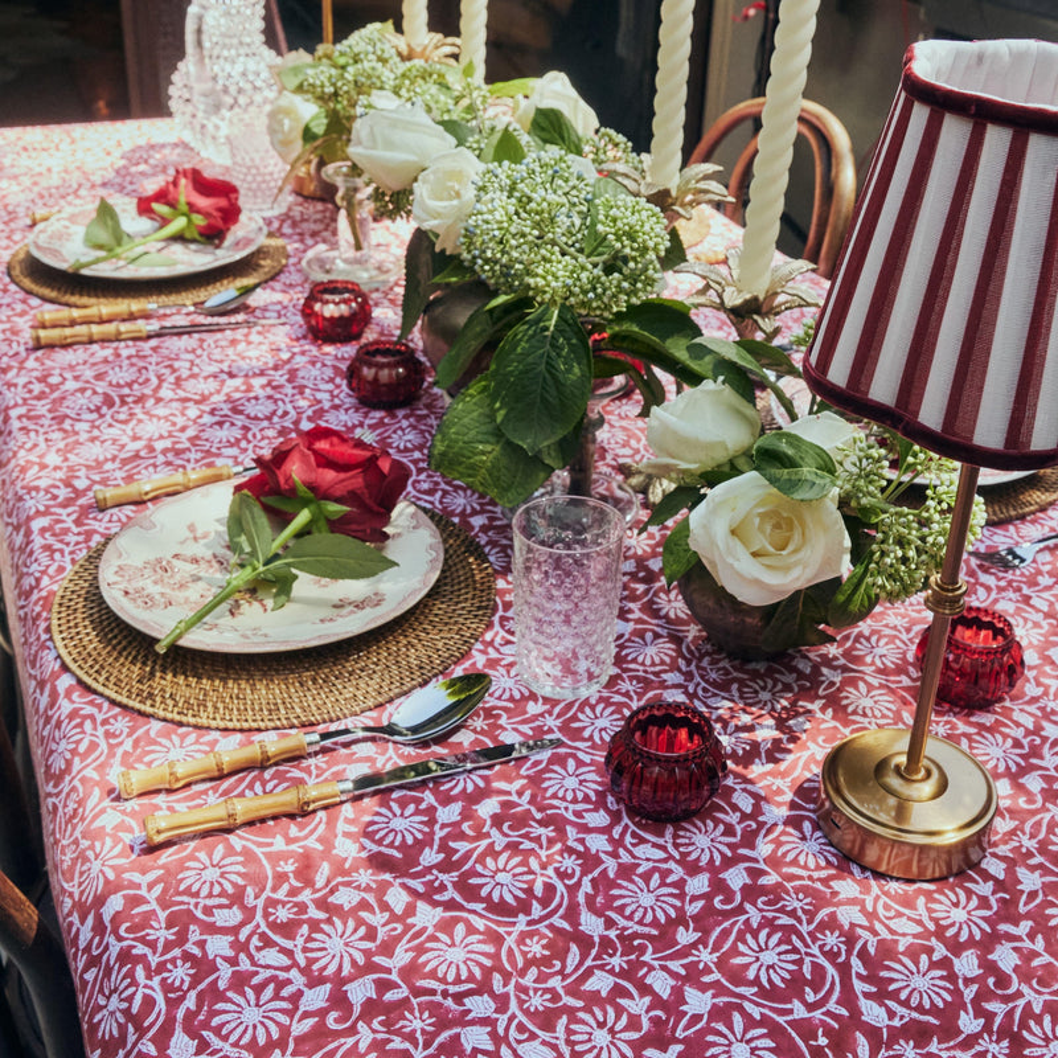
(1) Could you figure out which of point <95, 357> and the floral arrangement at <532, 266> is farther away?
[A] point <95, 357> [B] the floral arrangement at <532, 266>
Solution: A
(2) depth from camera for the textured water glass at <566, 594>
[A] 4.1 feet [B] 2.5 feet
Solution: A
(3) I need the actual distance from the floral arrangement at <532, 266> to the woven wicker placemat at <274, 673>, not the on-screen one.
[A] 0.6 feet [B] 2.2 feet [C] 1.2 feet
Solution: C
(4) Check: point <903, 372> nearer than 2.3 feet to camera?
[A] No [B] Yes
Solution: A
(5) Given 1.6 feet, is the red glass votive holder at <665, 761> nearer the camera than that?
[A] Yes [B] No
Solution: B
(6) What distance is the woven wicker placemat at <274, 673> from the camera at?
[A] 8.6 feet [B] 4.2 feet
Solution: B
